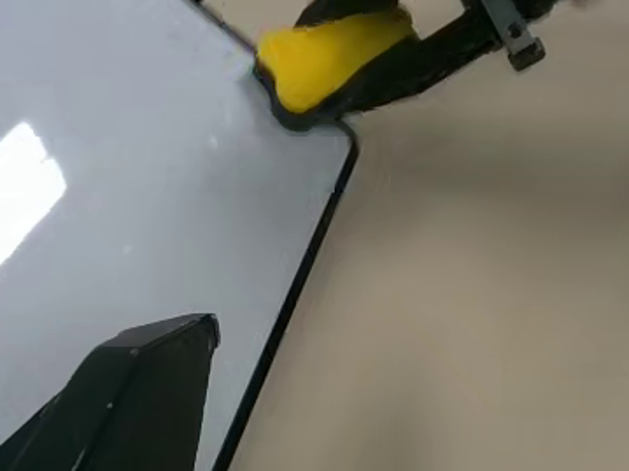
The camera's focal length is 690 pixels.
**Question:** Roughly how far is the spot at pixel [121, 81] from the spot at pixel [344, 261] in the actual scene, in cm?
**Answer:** 10.2

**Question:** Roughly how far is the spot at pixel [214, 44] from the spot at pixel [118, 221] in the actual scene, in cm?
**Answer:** 9.2

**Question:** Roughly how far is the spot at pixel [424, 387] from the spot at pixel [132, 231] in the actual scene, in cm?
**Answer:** 10.7

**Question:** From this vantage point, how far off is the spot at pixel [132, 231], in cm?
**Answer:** 21.3

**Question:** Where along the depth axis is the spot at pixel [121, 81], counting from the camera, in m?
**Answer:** 0.238

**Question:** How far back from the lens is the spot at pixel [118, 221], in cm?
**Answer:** 21.2

